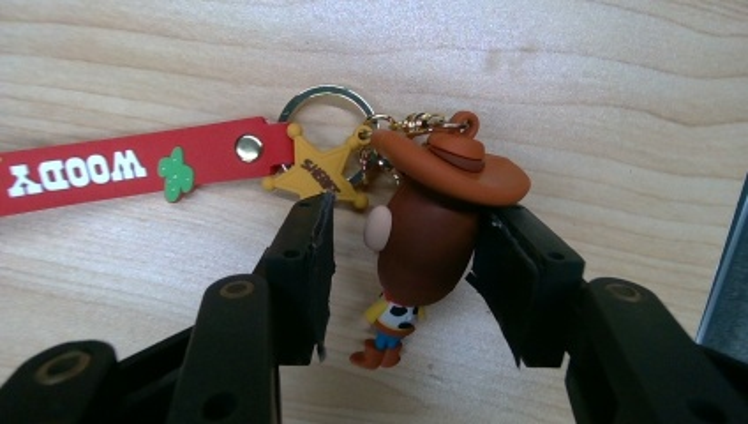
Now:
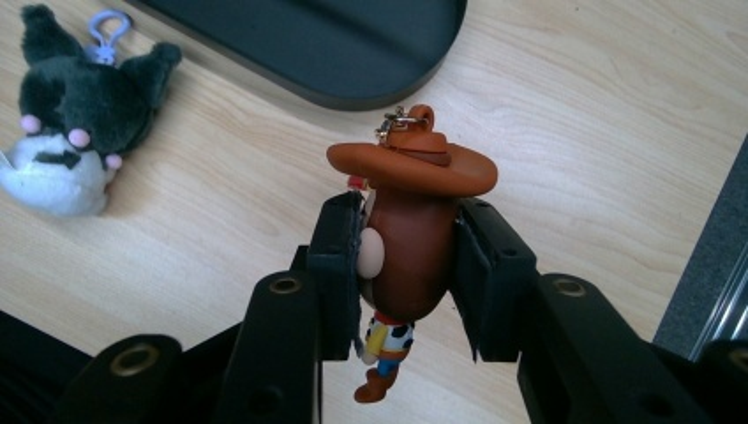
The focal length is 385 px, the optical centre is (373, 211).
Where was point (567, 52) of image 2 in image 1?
out of view
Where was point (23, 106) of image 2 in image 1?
out of view
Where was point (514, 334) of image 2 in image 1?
on the gripper
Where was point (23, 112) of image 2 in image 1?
out of view
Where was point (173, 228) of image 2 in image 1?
out of view
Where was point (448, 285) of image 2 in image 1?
on the gripper
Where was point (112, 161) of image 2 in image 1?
out of view
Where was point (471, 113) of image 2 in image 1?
out of view
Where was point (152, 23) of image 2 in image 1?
out of view
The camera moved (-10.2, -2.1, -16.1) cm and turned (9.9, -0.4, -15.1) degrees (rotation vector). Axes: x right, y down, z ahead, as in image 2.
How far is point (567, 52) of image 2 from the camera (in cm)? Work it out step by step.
Match in image 1: out of view, so can't triangulate
Depth by eye ≈ 28.5 cm
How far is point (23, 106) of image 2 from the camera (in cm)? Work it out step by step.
Match in image 1: out of view, so can't triangulate
Depth by eye ≈ 22.8 cm
